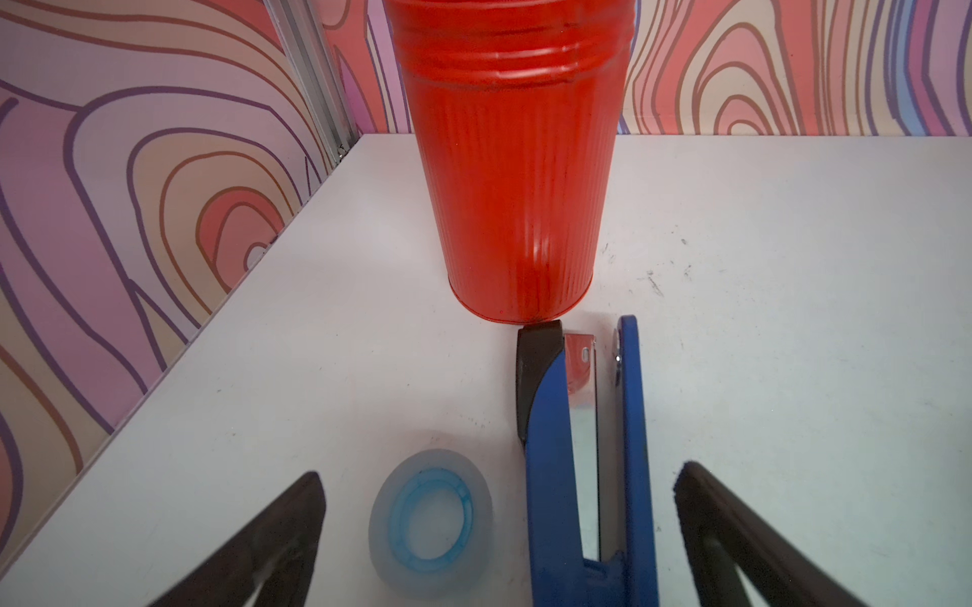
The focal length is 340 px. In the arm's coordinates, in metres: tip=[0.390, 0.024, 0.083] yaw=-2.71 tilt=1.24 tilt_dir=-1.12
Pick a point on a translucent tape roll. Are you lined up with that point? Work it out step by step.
Translucent tape roll: at (430, 529)
Going straight down, the gripper lands at: (493, 545)
Error right in the image ≈ -0.027 m
Error up in the image ≈ 0.005 m
Image right, in the arm's axes = (cos(yaw), sin(yaw)) = (cos(-2.71), sin(-2.71)) = (-0.908, -0.418)
Image up, in the arm's axes = (-sin(yaw), cos(yaw)) = (0.418, -0.908)
Move = error right · image right + error up · image up = -0.027 · (-0.908, -0.418) + 0.005 · (0.418, -0.908) = (0.027, 0.007) m
Goal = tip + move = (0.390, 0.024) + (0.027, 0.007) = (0.417, 0.031) m
Distance to move = √(0.027² + 0.007²) = 0.028 m
Lined up (within 0.02 m)? 0.028 ≥ 0.02, so no
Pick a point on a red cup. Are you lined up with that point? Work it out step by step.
Red cup: at (514, 70)
Going straight down, the gripper lands at: (493, 545)
Error right in the image ≈ 0.012 m
Error up in the image ≈ 0.106 m
Image right, in the arm's axes = (cos(yaw), sin(yaw)) = (cos(-2.71), sin(-2.71)) = (-0.908, -0.418)
Image up, in the arm's axes = (-sin(yaw), cos(yaw)) = (0.418, -0.908)
Move = error right · image right + error up · image up = 0.012 · (-0.908, -0.418) + 0.106 · (0.418, -0.908) = (0.033, -0.101) m
Goal = tip + move = (0.390, 0.024) + (0.033, -0.101) = (0.423, -0.077) m
Distance to move = √(0.033² + (-0.101)²) = 0.106 m
Lined up (within 0.02 m)? 0.106 ≥ 0.02, so no
